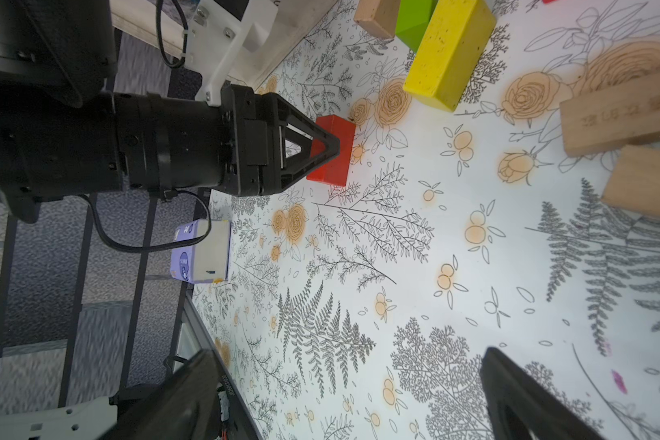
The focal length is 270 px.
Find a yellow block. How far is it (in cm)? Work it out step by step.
Location: (460, 27)
Edges: (423, 36), (477, 61)
Span in pixels = sqrt((477 - 423)^2 + (61 - 36)^2) = 60 px
Actual span ≈ 3.9 cm
Distance from the camera = focal length * actual span / span in pixels = 270 * 3.9 / 60 = 17.6 cm
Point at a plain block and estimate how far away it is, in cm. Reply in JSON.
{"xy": [650, 172], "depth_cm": 11.3}
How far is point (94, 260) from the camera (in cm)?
53.0
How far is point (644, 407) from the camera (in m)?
0.116
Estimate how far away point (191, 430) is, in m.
0.083
